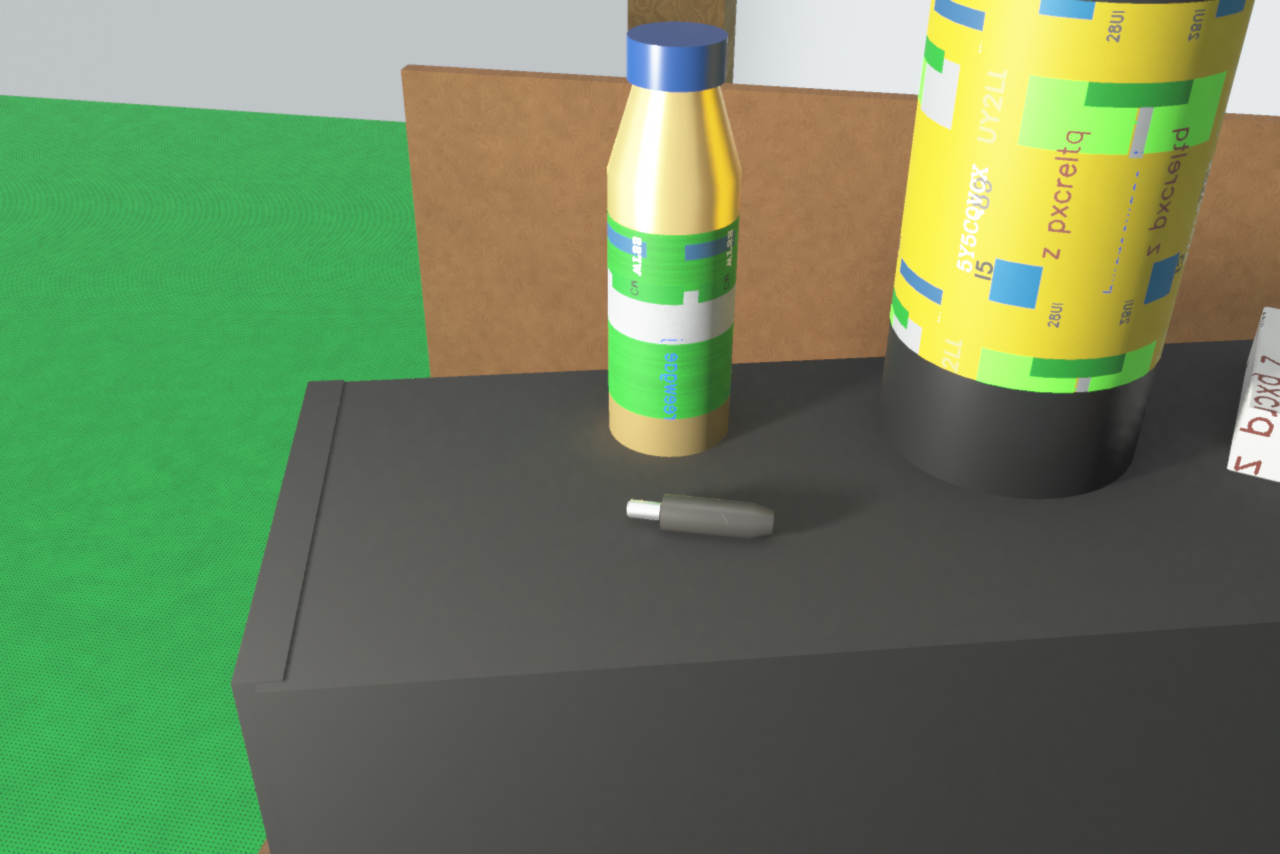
Is the surface at (198, 186) more distant from the camera than 2 meters? Answer yes or no. Answer: Yes
How far is the plug seen at (706, 516) from where the picture was taken, in metres? Round it. Answer: 0.37
I need to know which of the bottle seen at (672, 244) and the surface at (739, 290) is farther from the camera. Answer: surface at (739, 290)
Taking the surface at (375, 516) as the closer one, how much farther is the surface at (380, 278), in metres? Round it. Answer: 3.32
The surface at (393, 197) — depth, in metres? Round it. Answer: 4.28
Quick one: depth of the surface at (657, 294), in metres? Round it. Answer: 0.38
quick q: the surface at (637, 57) under 0.7 meters from the cam? Answer yes or no. Answer: Yes
